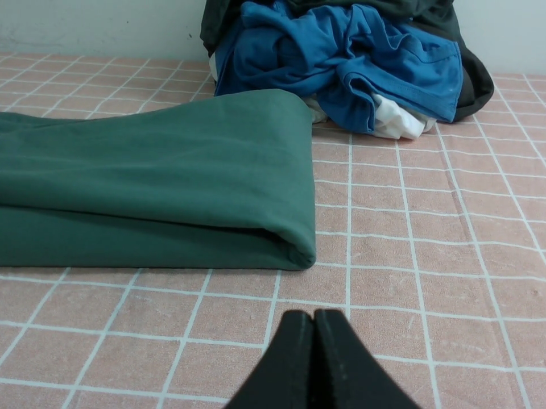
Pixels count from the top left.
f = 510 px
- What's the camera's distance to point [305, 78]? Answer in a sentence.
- The range from the camera to point [305, 78] is 53.4 cm.
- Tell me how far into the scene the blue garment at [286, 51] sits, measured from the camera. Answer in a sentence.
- In camera coordinates, the blue garment at [286, 51] has a depth of 53.1 cm.
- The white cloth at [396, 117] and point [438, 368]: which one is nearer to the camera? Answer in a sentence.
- The white cloth at [396, 117] and point [438, 368] differ in depth, and the closer of them is point [438, 368].
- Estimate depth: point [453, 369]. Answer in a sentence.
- Point [453, 369] is at a depth of 28.7 cm.
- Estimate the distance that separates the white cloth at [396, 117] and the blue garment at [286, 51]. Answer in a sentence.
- Taking depth into account, the white cloth at [396, 117] and the blue garment at [286, 51] are 13.1 cm apart.
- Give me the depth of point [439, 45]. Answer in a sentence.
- Along the camera's viewing axis, point [439, 45] is 54.7 cm out.
